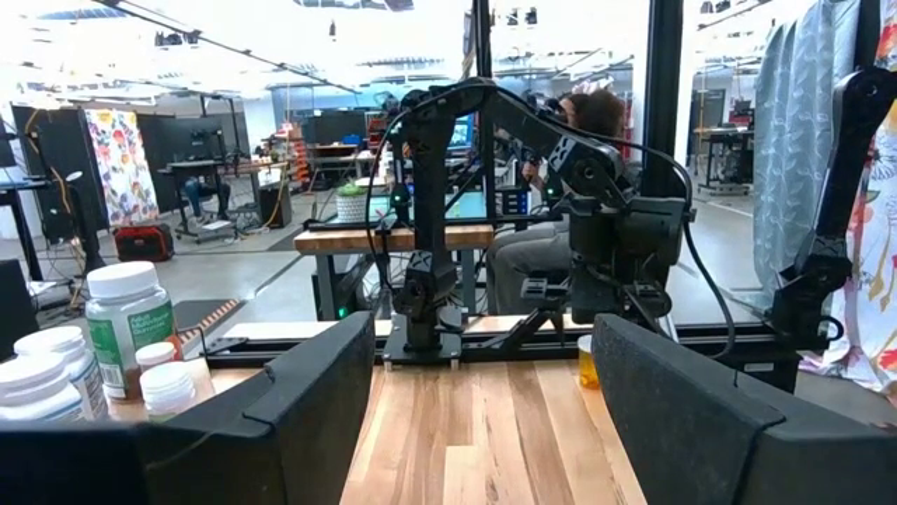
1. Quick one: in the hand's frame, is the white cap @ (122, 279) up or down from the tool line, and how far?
Down: 3.7 in
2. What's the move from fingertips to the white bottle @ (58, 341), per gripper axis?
Left: 12.2 in, down: 4.8 in, forward: 7.9 in
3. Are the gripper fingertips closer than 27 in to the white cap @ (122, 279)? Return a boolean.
True
